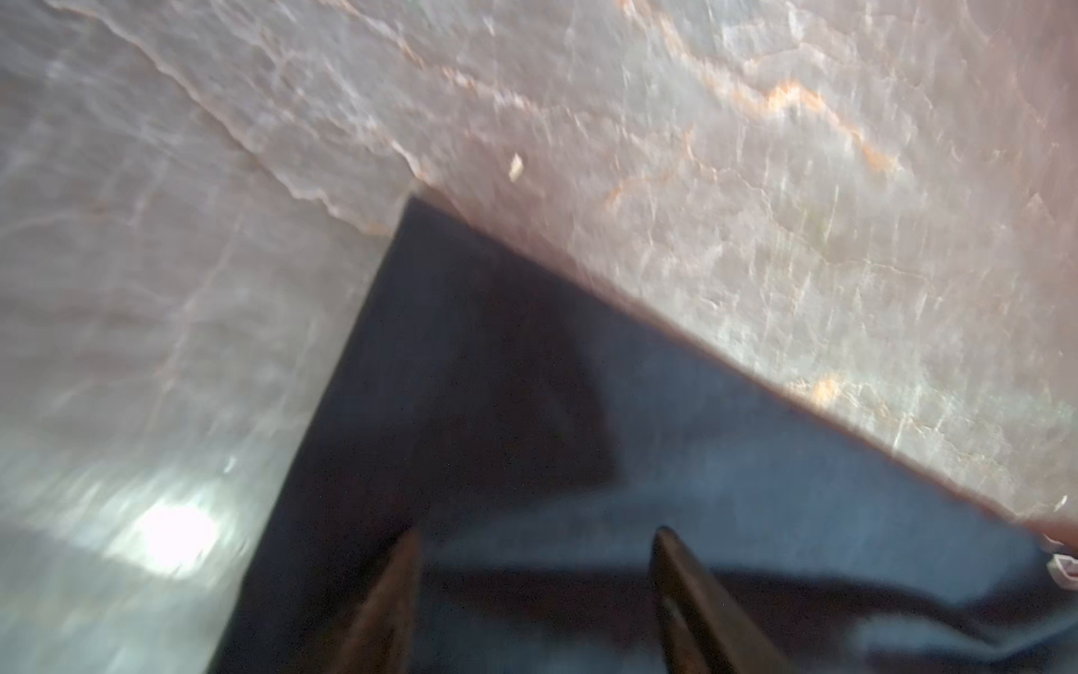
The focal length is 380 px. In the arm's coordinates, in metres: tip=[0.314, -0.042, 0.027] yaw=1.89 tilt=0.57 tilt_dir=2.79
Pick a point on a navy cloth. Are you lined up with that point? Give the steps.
Navy cloth: at (522, 422)
Where the gripper would land: (509, 521)
Offset right in the picture ≈ 0.005 m
Offset up in the picture ≈ 0.027 m
Picture right, in the arm's axes = (cos(yaw), sin(yaw)) = (cos(1.89), sin(1.89)) = (-0.314, 0.949)
Picture up, in the arm's axes = (-sin(yaw), cos(yaw)) = (-0.949, -0.314)
Move = offset right · picture right + offset up · picture up = 0.005 · (-0.314, 0.949) + 0.027 · (-0.949, -0.314) = (-0.027, -0.004) m
Target = tip + move = (0.314, -0.042) + (-0.027, -0.004) = (0.287, -0.046) m
Length of the move = √((-0.027)² + (-0.004)²) = 0.027 m
Lined up (within 0.02 m)? 0.027 ≥ 0.02, so no
